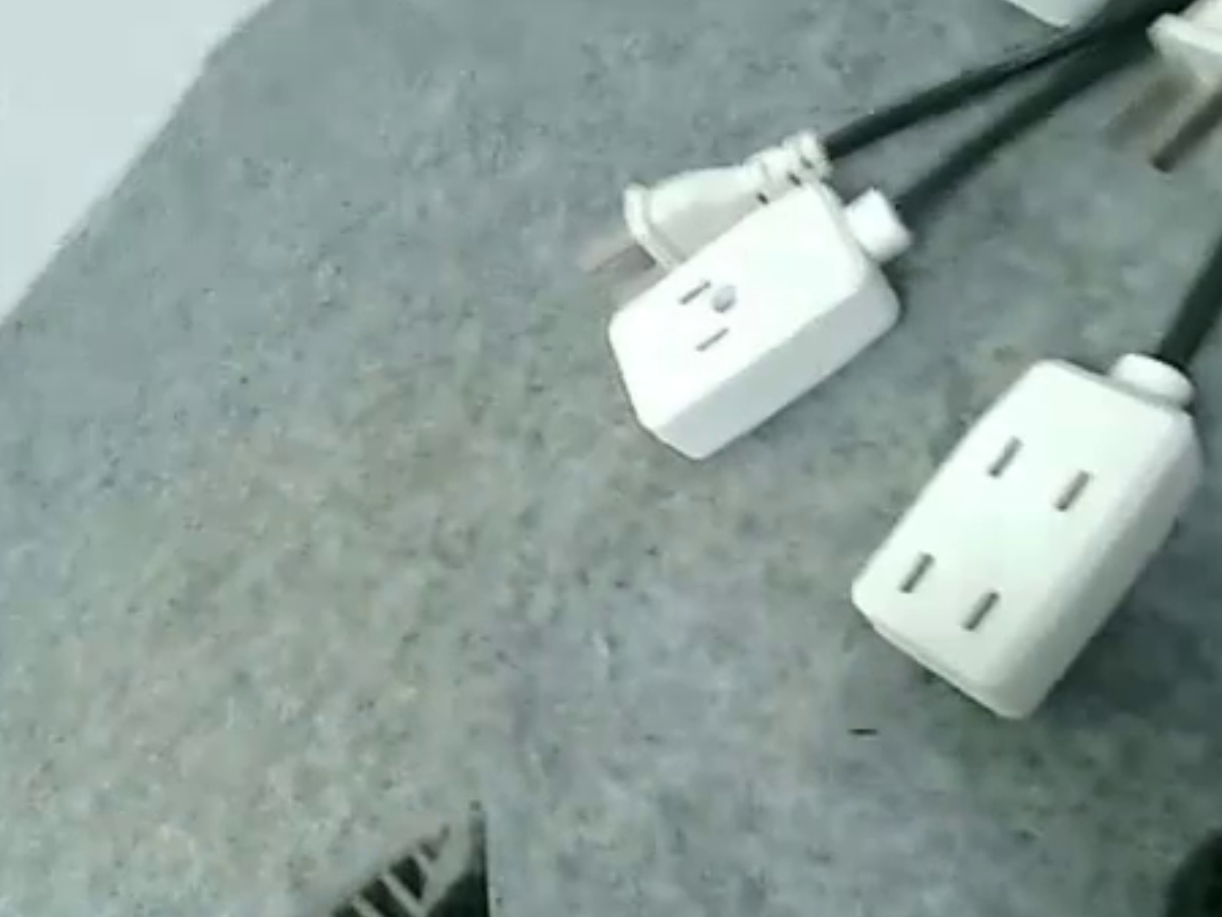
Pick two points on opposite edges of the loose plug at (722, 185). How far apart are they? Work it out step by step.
True size ≈ 5.1 cm
Endpoints: (586, 266), (811, 134)
Size in pixels = √((811 − 586)² + (266 − 134)²) = 261 px
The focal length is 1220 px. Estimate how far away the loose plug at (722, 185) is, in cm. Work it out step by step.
Depth = focal length × true size / size in pixels = 1220 × 5.1 / 261 = 23.8 cm
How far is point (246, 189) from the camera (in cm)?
36.9
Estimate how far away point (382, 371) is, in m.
0.305
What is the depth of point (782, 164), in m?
0.230
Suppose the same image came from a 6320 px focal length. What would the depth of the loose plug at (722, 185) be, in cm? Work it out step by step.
Depth = focal length × true size / size in pixels = 6320 × 5.1 / 261 = 123.5 cm
